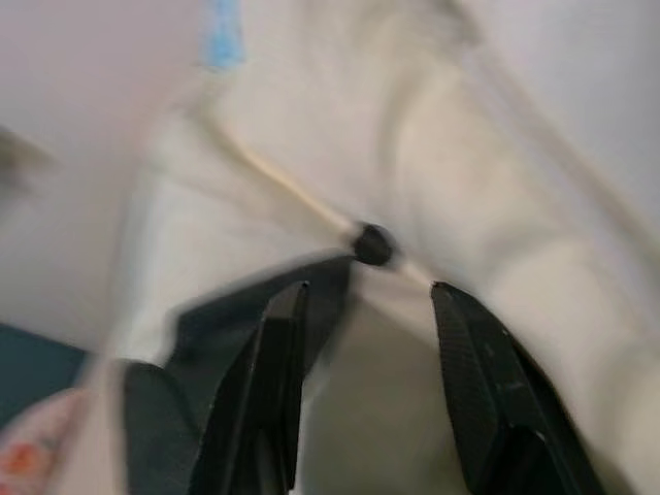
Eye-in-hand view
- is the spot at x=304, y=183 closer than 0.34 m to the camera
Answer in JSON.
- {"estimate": true}
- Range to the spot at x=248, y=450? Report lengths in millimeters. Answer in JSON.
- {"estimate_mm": 69}
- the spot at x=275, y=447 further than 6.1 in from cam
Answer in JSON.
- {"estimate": false}
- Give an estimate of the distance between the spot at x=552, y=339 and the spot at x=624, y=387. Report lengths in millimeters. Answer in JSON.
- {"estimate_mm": 14}
